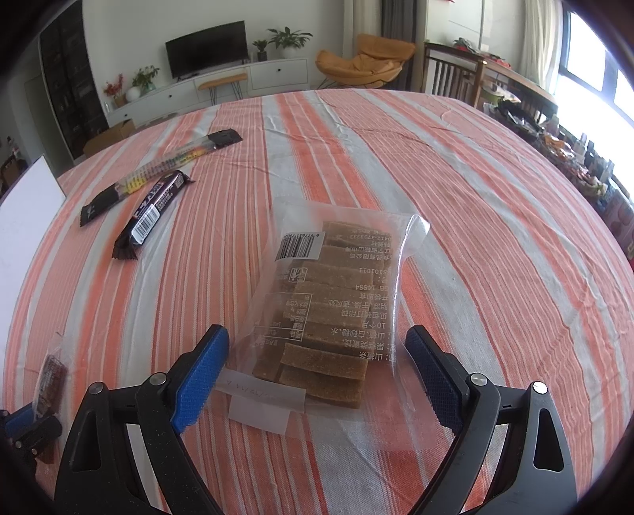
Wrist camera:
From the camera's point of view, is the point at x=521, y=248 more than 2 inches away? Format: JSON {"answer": true}
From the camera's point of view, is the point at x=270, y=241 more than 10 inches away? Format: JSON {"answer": false}
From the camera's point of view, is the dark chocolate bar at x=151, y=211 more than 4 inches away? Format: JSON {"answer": true}
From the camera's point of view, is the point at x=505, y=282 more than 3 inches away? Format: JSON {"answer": true}
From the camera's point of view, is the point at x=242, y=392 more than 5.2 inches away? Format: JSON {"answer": false}
